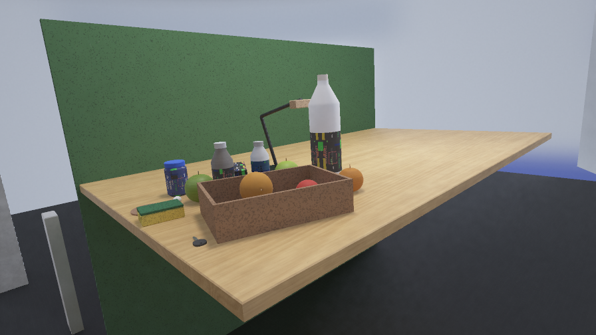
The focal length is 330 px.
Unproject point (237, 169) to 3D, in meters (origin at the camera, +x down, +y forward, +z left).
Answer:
(0.006, 0.898, 0.165)

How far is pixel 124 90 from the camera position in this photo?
48.78 inches

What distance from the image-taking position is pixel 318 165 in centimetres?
92.5

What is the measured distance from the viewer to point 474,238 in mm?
2569

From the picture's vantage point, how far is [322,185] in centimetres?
68.0

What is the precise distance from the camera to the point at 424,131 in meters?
2.02

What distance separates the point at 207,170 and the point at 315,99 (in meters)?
0.58

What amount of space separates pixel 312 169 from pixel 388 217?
0.26 metres

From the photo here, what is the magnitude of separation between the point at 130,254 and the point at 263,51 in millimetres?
1111

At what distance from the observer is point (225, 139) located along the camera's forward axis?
5.118 feet

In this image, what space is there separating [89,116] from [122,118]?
109mm

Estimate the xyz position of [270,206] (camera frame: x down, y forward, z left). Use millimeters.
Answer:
(76, 637, 54)

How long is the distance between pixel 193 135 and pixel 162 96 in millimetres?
205

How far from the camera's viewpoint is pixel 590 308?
1.70m

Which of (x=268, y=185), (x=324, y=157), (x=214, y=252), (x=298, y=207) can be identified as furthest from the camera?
(x=324, y=157)

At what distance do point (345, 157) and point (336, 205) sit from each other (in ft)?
2.17

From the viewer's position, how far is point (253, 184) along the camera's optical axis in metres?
0.71

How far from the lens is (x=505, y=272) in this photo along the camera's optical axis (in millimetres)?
2072

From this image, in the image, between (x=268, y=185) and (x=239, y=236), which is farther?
(x=268, y=185)

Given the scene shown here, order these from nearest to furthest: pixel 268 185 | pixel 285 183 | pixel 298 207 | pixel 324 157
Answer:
pixel 298 207 < pixel 268 185 < pixel 285 183 < pixel 324 157

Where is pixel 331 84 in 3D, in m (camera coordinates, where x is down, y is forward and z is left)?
(-0.515, 2.023, -0.207)

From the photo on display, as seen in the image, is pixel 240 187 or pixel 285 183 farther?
pixel 285 183

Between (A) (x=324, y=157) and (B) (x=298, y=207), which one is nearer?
(B) (x=298, y=207)
